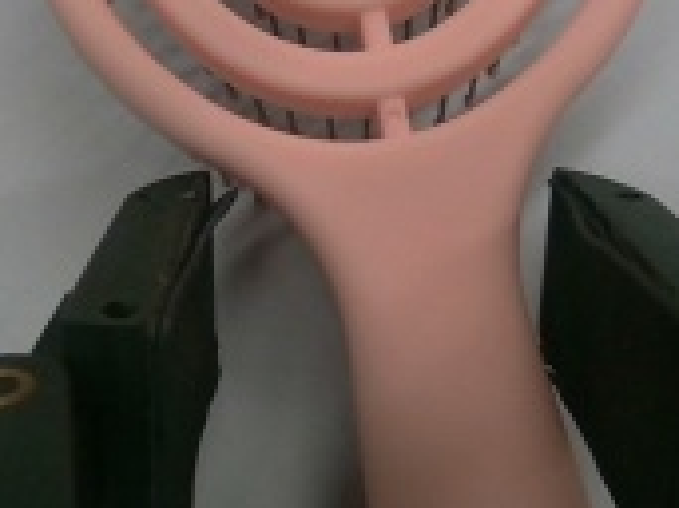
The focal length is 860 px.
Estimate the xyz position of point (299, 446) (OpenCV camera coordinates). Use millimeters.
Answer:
(-5, 24, 112)

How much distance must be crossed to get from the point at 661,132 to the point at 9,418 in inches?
3.83

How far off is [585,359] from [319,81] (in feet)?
0.131

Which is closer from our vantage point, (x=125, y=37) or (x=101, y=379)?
(x=101, y=379)

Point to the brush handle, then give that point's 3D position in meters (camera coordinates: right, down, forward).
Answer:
[446, 371], at (0.011, 0.012, 0.091)

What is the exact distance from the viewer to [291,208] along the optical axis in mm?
95

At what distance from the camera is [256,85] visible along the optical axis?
0.306ft

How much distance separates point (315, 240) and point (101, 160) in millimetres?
40

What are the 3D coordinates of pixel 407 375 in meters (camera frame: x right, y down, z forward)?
(0.007, 0.012, 0.091)

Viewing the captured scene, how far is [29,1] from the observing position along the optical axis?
12.2 cm

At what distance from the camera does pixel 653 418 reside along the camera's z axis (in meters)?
0.076

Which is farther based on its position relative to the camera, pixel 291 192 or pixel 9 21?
pixel 9 21

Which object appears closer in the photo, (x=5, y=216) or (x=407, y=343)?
(x=407, y=343)

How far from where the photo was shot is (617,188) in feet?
0.297

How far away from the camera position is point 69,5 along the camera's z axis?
0.297 ft

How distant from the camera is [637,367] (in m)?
0.079

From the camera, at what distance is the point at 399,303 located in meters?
0.093

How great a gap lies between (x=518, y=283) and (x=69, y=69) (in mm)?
70
